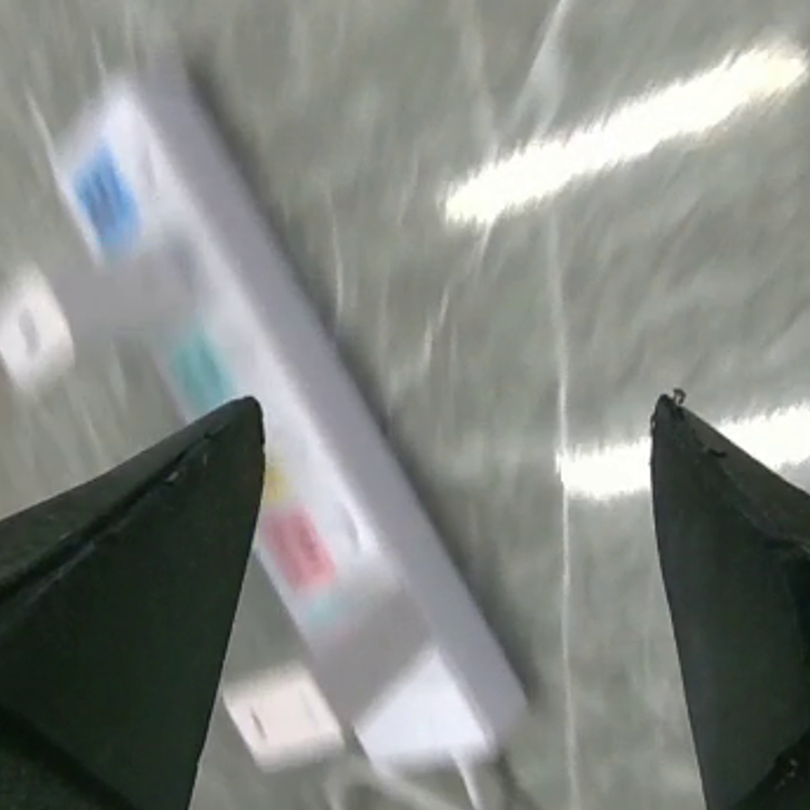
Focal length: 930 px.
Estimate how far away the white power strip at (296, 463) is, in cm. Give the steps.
True span ≈ 30.3 cm
Endpoints: (98, 101), (460, 762)
Span in pixels = √((460 - 98)² + (762 - 101)²) = 754 px
Depth = focal length × true span / span in pixels = 930 × 30.3 / 754 = 37.4 cm
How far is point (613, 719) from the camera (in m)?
0.35
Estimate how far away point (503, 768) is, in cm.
39.8
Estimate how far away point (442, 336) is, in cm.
34.9
